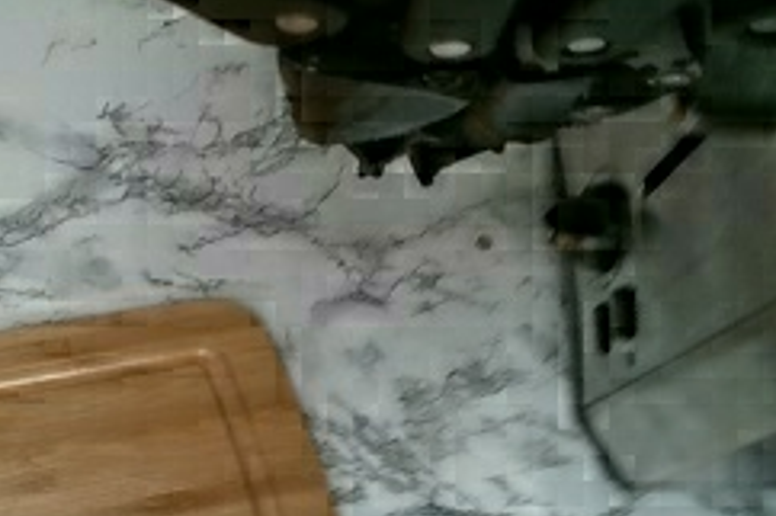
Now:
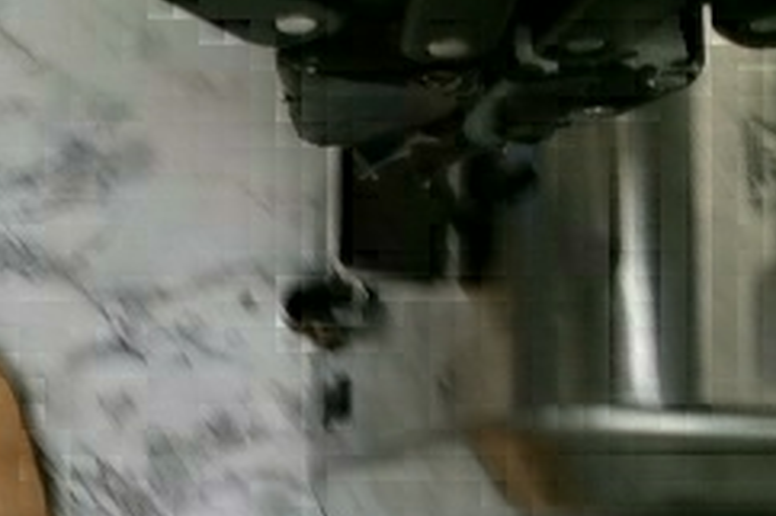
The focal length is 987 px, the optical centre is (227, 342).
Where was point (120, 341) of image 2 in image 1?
[360, 291]
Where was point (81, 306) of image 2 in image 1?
[319, 259]
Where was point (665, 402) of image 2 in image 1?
out of view
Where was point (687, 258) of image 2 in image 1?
out of view
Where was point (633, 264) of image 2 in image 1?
out of view
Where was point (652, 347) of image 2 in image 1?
out of view
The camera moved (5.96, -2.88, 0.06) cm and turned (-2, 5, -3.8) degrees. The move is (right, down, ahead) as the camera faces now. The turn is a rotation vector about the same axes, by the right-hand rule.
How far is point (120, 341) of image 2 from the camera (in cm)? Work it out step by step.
Match in image 1: (360, 291)
Lens distortion: small
Without the rotation = (360, 291) rotated by (2, -5, 3.8) degrees = (278, 263)
Disparity in x = 278 - 120 = 158 px
Pixels from centre = 278 - 227 = 51 px
Depth = (focal length * move right - pixels from centre * move ahead) / disparity = (987 * 5.96 - 51 * 0.06) / 158 = (5882.52 - 3.06) / 158 = 5879.46 / 158 = 37.2 cm
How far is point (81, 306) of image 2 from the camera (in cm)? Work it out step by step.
Match in image 1: (319, 259)
Lens distortion: small
Without the rotation = (319, 259) rotated by (2, -5, 3.8) degrees = (239, 228)
Disparity in x = 239 - 81 = 158 px
Pixels from centre = 239 - 227 = 12 px
Depth = (focal length * move right - pixels from centre * move ahead) / disparity = (987 * 5.96 - 12 * 0.06) / 158 = (5882.52 - 0.72) / 158 = 5881.8 / 158 = 37.2 cm
